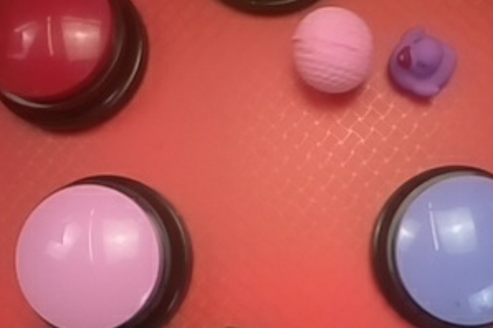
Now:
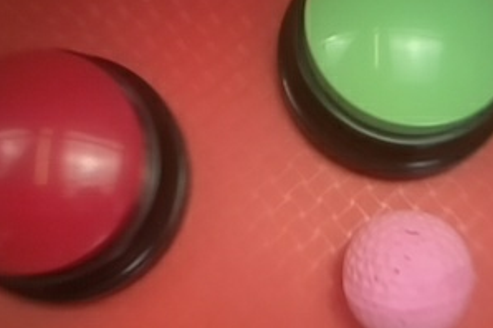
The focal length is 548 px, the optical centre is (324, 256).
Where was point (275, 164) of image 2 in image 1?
[201, 20]
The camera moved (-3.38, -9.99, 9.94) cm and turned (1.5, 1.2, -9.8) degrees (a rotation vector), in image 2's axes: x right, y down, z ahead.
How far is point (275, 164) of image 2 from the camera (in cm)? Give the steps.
Same point in image 1: (201, 20)
Lens distortion: small
Corrected for the turn = (201, 20) rotated by (-1.5, -1.2, 9.8) degrees = (231, 18)
Parallax in y = 18 - 164 = -146 px
Pixels from centre = 18 - 256 = -238 px
Depth = (focal length * move down - pixels from centre * move ahead) / parallax = (548 * (-9.99) - (-238) * 9.94) / (-146) = (-5474.52 - (-2365.72)) / (-146) = -3108.8 / (-146) = 21.3 cm
